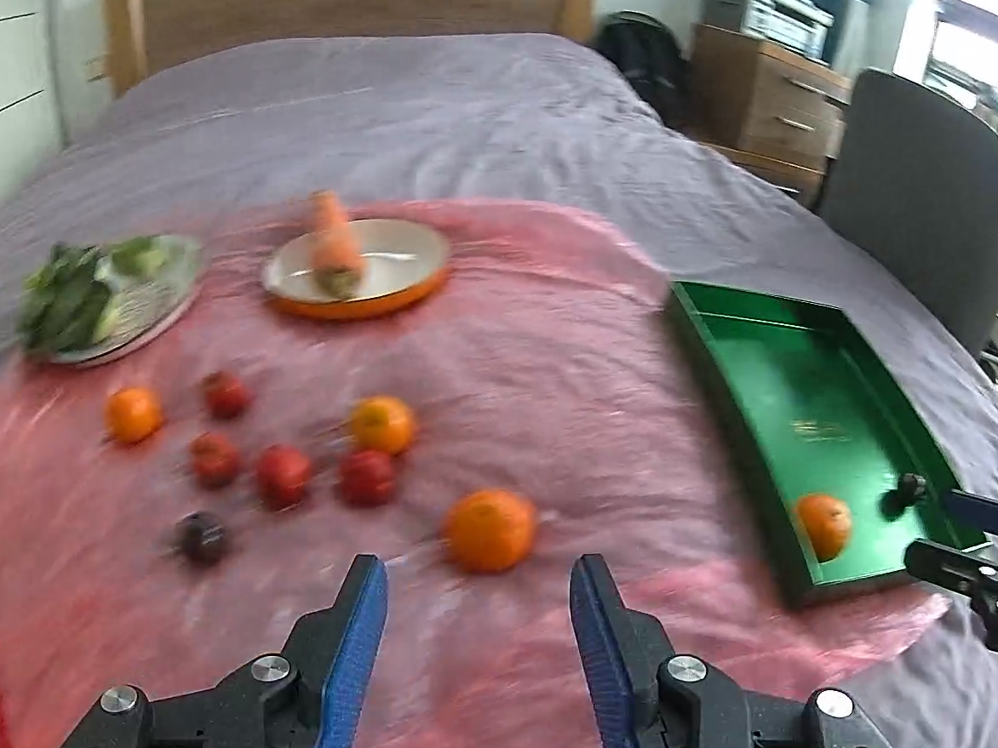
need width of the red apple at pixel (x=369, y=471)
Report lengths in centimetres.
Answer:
I'd estimate 3.1 cm.
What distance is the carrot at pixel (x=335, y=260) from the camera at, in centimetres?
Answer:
That's 39.8 cm.
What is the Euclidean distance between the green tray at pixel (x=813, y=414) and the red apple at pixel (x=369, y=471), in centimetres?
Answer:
Approximately 35.3 cm.
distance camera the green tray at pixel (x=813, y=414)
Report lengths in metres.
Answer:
Approximately 0.369 m.
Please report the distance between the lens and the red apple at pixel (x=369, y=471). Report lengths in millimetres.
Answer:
I'd say 285 mm.
